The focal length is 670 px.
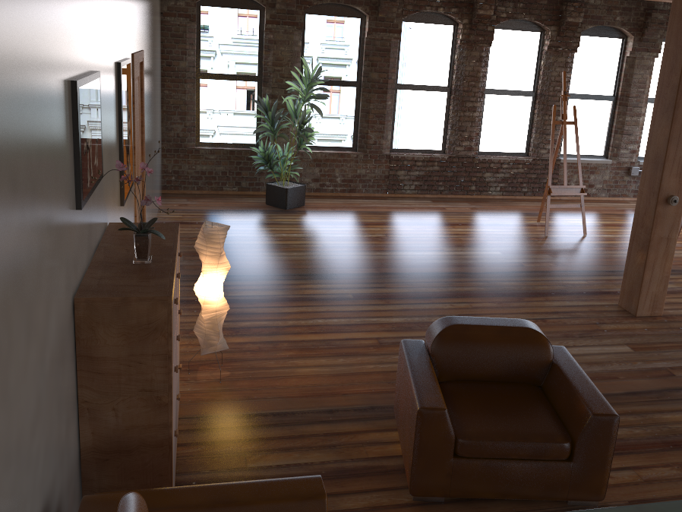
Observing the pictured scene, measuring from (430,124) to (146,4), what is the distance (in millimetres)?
5149

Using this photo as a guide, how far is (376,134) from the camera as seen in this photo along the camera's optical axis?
10.2 metres

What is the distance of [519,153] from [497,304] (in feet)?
17.2

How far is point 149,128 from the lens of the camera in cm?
727

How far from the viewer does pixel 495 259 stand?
7780 millimetres

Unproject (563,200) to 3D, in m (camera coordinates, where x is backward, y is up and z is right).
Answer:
(-11.15, 0.93, 3.72)

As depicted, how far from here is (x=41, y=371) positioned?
2322 mm

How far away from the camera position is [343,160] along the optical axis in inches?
404

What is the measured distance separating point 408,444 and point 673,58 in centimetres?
425

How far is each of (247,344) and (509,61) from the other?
7.25 meters

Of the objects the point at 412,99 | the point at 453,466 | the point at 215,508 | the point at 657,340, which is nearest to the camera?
the point at 215,508

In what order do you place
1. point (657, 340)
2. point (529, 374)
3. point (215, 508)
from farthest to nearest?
point (657, 340) → point (529, 374) → point (215, 508)

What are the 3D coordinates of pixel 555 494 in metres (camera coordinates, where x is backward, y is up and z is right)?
(-3.62, -1.26, 1.14)

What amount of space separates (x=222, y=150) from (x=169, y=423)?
7.16m

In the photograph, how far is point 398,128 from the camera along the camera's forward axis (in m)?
10.4

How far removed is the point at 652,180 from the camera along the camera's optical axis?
6.03 meters

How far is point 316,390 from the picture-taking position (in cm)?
468

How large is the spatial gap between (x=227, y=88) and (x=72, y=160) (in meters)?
7.24

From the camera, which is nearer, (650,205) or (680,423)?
(680,423)

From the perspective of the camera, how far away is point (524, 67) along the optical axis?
10.6 metres

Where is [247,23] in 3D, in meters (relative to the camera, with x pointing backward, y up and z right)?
(-9.53, 3.34, -1.34)

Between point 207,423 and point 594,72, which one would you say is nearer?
point 207,423

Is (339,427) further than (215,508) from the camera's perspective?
Yes
